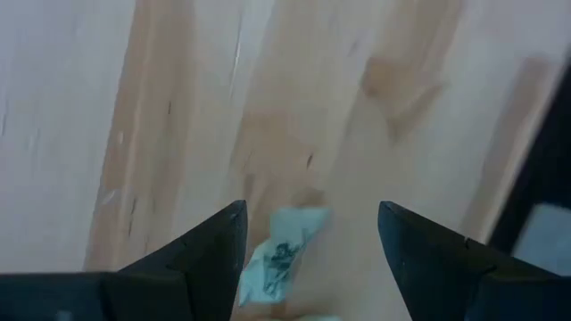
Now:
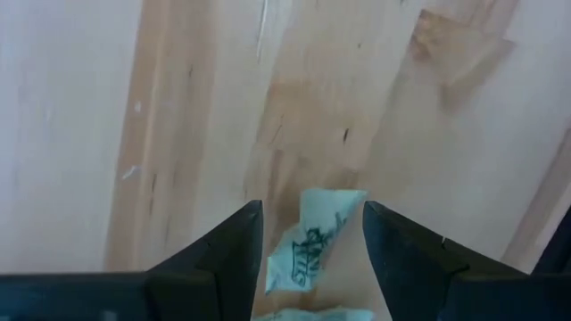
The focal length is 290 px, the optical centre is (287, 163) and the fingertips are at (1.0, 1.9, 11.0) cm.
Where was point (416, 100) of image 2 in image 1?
[367, 129]
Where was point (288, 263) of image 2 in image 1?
[260, 277]
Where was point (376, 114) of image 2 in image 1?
[335, 142]
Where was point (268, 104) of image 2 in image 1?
[241, 134]
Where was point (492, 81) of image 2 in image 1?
[430, 114]
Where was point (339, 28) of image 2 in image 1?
[300, 69]
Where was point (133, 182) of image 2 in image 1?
[113, 205]
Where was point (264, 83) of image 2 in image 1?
[237, 115]
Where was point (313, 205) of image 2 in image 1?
[282, 222]
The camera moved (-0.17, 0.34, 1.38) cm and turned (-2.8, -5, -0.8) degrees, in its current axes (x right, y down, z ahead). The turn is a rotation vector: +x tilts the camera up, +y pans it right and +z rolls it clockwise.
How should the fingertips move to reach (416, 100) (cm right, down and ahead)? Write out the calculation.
Same point in image 1: (367, 129)
Lens distortion: small
With the camera's turn undone = (367, 129) rotated by (2.8, 5, 0.8) degrees = (396, 115)
Parallax in x = 396 - 416 = -20 px
Pixels from centre = 396 - 287 = 109 px
Depth = (focal length * move right - pixels from centre * move ahead) / parallax = (290 * (-0.17) - 109 * 1.38) / (-20) = (-49.3 - 150.42) / (-20) = -199.72 / (-20) = 10.0 cm
Right of the camera = (x - centre x) * depth / focal length = (416 - 287) * 10.0 / 290 = 4.4 cm
Down from the camera = (y - centre y) * depth / focal length = (100 - 163) * 10.0 / 290 = -2.2 cm
Offset = (right, down, depth) - fingertips = (4.4, -2.2, 10.0) - (1.0, 1.9, 11.0) = (3.4, -4.1, -1.0) cm
Between the fingers? no
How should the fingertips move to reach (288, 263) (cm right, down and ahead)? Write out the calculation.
Same point in image 1: (260, 277)
Lens distortion: small
With the camera's turn undone = (260, 277) rotated by (2.8, 5, 0.8) degrees = (284, 260)
Parallax in x = 284 - 288 = -4 px, too small to triangulate
Depth by eye ~ 11.3 cm
Right of the camera = (x - centre x) * depth / focal length = (288 - 287) * 11.3 / 290 = 0.0 cm
Down from the camera = (y - centre y) * depth / focal length = (263 - 163) * 11.3 / 290 = 3.9 cm
Offset = (right, down, depth) - fingertips = (0.0, 3.9, 11.3) - (1.0, 1.9, 11.0) = (-1.0, 2.0, 0.3) cm
Between the fingers? no
